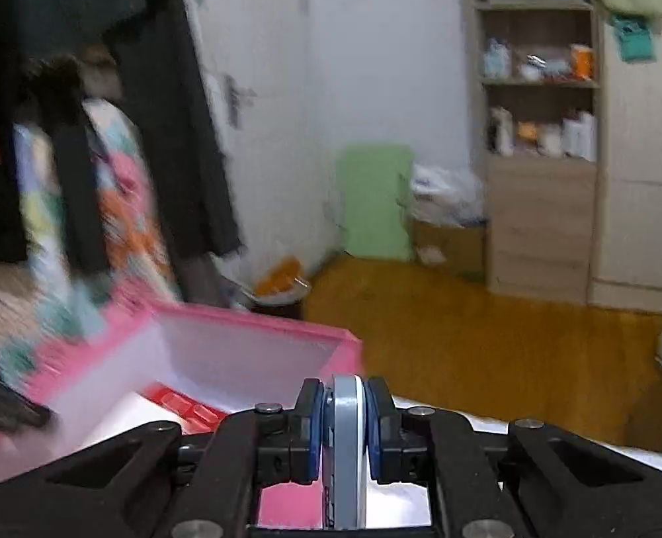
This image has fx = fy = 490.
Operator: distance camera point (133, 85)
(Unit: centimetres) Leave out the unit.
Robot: 91
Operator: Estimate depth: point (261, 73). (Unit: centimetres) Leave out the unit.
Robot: 189
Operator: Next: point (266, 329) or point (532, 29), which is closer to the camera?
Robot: point (266, 329)
